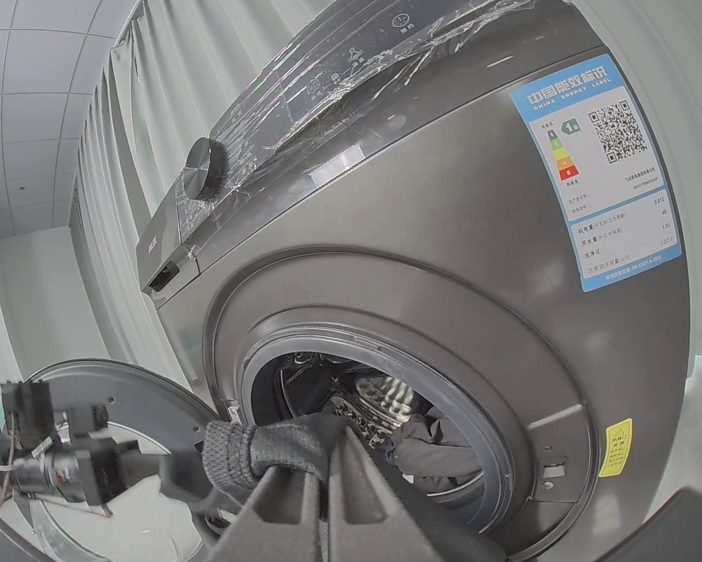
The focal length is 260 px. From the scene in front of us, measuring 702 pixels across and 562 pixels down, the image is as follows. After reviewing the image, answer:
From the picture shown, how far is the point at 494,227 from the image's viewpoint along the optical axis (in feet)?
0.438

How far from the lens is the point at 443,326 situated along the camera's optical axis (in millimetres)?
169

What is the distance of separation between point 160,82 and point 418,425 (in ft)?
5.494

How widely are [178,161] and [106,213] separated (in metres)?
0.876

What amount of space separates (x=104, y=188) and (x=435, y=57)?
6.679 feet

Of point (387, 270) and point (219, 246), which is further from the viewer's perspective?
point (219, 246)

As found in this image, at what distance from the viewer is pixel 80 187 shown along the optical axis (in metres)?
1.450

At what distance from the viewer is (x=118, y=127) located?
1068mm

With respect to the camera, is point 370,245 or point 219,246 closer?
point 370,245

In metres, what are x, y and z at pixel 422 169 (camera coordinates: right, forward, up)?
(0.041, 0.141, 0.062)

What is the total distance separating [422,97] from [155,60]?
1.678 metres

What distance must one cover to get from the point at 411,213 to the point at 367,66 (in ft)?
0.299

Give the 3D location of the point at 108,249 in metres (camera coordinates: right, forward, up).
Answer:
(-1.650, 1.349, 0.225)

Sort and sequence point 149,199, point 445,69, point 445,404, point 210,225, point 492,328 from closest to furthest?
point 445,69, point 492,328, point 445,404, point 210,225, point 149,199

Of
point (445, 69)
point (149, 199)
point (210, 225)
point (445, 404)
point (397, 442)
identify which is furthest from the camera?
point (149, 199)

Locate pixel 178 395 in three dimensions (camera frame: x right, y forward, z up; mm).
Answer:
(-238, 302, -162)

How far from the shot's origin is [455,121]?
125 mm

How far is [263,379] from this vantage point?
29.2 centimetres

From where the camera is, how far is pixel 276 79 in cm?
16.9

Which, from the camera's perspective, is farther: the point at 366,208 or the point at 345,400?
the point at 345,400

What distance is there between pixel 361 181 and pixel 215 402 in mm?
374

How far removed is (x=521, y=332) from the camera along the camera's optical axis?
14.3 centimetres

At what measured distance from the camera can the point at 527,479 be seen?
0.522 feet
